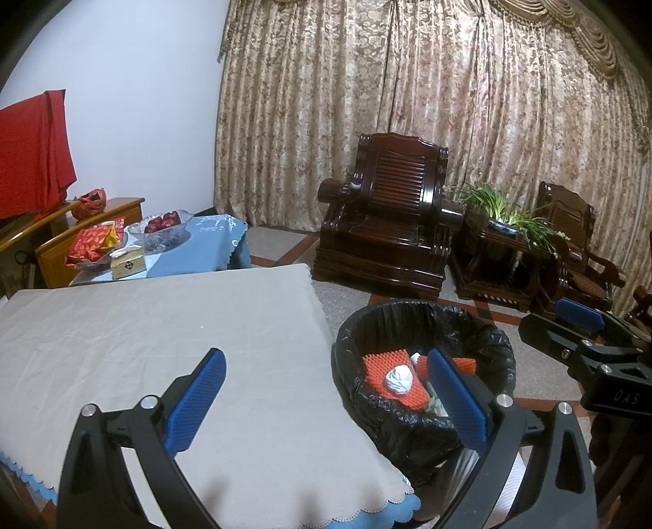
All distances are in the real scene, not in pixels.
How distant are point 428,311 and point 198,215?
2.465 m

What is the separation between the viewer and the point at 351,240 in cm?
141.7

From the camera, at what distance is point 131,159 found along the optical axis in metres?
1.309

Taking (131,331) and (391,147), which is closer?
(131,331)

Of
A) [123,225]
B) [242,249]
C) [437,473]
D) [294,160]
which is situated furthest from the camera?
[294,160]

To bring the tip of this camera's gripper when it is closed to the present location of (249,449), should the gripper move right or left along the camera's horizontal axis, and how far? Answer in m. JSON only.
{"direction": "left", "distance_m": 0.100}

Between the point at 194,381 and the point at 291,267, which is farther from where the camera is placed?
the point at 291,267

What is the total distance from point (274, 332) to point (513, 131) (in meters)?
2.224

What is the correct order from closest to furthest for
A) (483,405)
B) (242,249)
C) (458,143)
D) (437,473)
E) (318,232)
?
(483,405), (437,473), (242,249), (458,143), (318,232)

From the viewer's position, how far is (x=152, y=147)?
1469 millimetres

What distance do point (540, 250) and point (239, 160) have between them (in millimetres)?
2711

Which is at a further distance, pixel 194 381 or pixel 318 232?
pixel 318 232

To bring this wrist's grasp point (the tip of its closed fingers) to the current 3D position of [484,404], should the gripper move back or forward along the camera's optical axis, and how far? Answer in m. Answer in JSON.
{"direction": "back", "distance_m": 0.067}

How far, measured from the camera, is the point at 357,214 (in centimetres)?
179.7

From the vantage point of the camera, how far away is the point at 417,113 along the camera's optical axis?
1572mm

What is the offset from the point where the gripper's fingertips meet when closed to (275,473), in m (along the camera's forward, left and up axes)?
(0.104, 0.062, -0.210)

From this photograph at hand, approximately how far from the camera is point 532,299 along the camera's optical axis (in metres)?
1.343

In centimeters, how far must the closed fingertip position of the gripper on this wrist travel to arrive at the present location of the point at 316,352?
31.8

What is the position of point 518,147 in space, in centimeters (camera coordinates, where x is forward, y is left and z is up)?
(135.5, -156.1, 105.5)

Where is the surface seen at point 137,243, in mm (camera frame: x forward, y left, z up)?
(679, 654, 119)

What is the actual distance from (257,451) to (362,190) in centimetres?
181.4

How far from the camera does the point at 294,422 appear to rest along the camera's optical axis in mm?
305

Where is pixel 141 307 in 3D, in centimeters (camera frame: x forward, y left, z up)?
(47.4, 43.9, -7.3)

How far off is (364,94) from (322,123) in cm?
46.3

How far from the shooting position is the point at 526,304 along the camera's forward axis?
136.1 cm

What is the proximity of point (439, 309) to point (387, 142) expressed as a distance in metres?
1.615

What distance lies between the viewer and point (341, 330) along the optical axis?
44.0 centimetres
